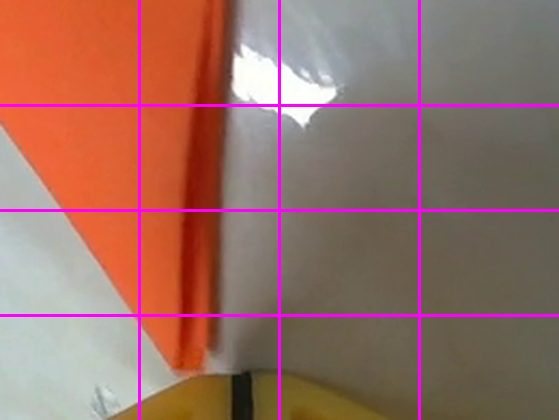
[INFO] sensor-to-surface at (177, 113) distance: 82 mm.
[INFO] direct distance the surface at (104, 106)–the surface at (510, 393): 48 mm.
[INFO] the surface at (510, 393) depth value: 82 mm.
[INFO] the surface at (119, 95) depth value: 84 mm.
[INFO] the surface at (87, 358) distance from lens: 106 mm.
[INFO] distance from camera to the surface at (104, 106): 85 mm.
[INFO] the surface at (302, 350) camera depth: 90 mm.
